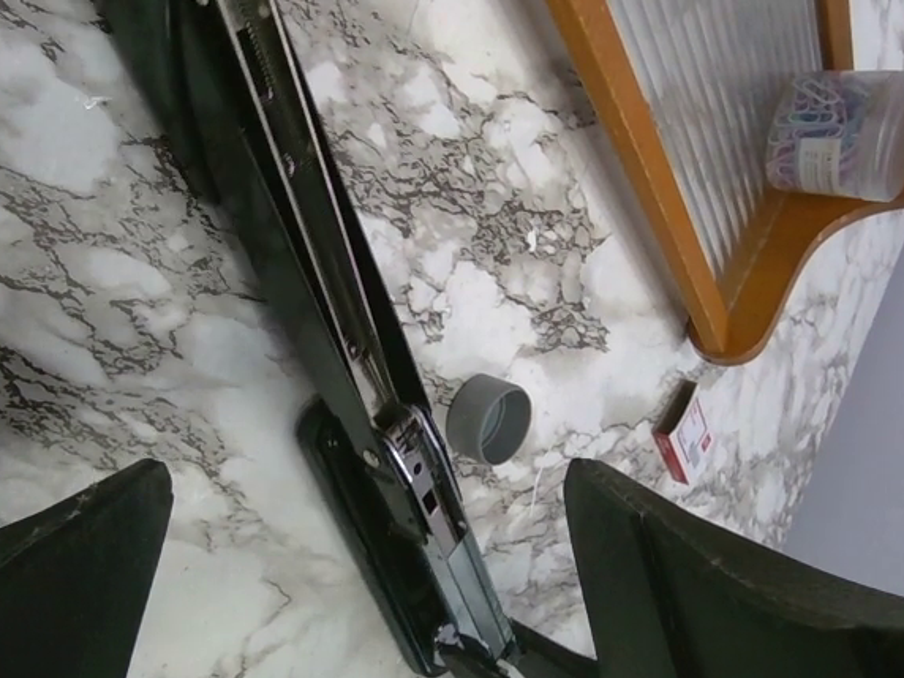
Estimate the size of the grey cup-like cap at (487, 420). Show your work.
Actual size ≈ 3.1 cm
Edge pixels: (475, 459), (501, 380)
Size in the image = √((501 − 475)² + (459 − 380)²) = 83 px
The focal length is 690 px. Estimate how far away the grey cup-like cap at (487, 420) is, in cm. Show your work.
Distance from the camera = focal length × actual size ÷ size in the image = 690 × 3.1 ÷ 83 = 25.8 cm
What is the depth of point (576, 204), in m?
0.277
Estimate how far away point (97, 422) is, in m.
0.164
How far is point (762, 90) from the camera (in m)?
0.354
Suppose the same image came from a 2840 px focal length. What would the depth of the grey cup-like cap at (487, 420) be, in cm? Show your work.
Distance from the camera = focal length × actual size ÷ size in the image = 2840 × 3.1 ÷ 83 = 106.1 cm
